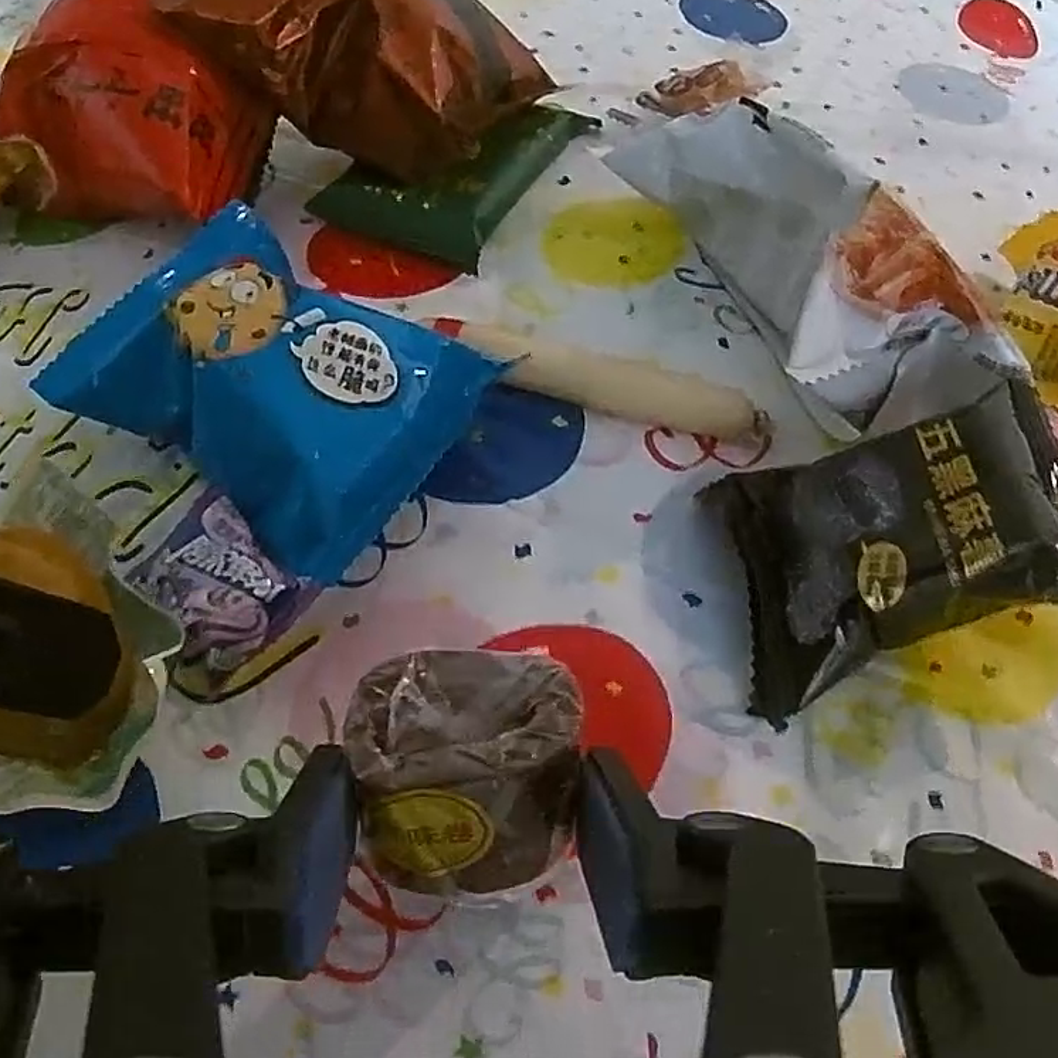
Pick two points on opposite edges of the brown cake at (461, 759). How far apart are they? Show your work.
Physical size ≈ 3.3 cm
Edges: (461, 650), (461, 897)
Apparent size = 897 − 650 = 247 px
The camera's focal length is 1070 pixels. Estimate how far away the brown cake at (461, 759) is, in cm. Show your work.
Distance = focal length × physical size ÷ apparent size = 1070 × 3.3 ÷ 247 = 14.3 cm
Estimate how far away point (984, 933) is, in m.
0.069
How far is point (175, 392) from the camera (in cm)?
20.4
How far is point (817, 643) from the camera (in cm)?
18.3
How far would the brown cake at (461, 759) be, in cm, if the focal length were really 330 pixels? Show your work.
Distance = focal length × physical size ÷ apparent size = 330 × 3.3 ÷ 247 = 4.4 cm
